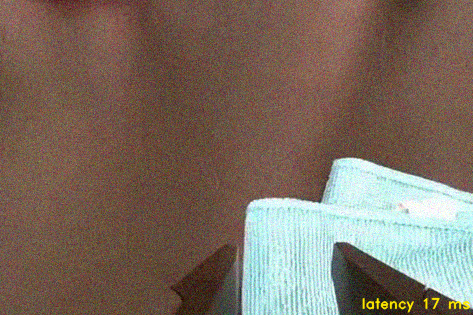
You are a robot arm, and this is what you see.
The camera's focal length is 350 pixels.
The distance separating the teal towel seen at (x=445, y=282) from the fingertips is 8 cm.
